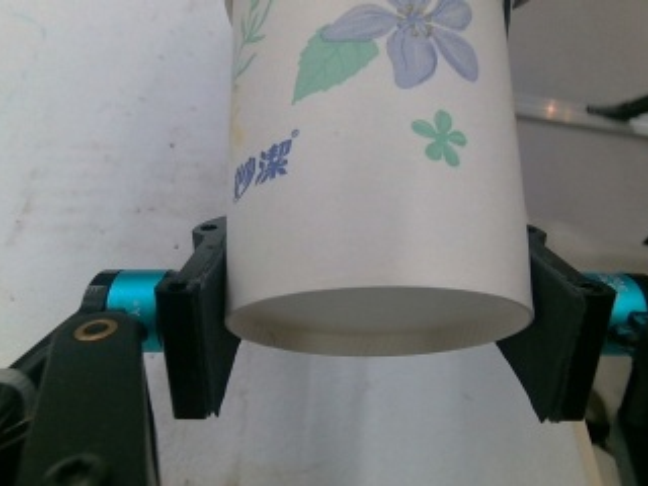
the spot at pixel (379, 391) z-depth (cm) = 19
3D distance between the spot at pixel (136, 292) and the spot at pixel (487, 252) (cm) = 5
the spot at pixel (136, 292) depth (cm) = 7
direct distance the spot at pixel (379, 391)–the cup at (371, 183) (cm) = 15
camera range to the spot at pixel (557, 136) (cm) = 117
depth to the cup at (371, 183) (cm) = 6
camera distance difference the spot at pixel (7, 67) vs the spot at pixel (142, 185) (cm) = 4
